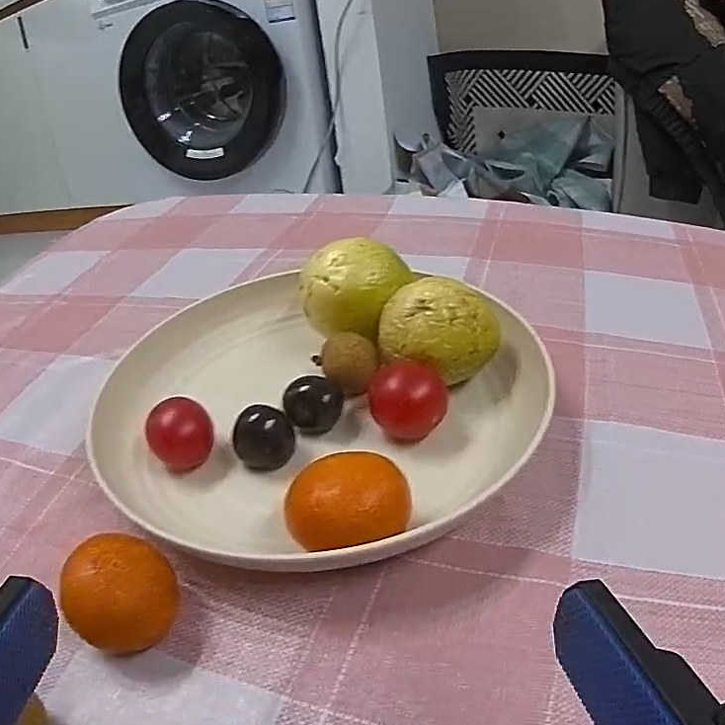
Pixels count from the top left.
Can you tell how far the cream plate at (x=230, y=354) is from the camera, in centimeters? 31.7 centimeters
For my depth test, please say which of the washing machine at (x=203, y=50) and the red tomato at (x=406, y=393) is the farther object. the washing machine
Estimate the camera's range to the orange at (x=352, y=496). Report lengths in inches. 7.3 inches
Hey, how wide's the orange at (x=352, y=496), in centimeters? 4.0 centimeters
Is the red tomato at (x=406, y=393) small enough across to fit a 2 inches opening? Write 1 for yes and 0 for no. 1
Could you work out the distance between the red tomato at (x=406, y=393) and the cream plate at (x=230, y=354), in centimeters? 11.8 centimeters
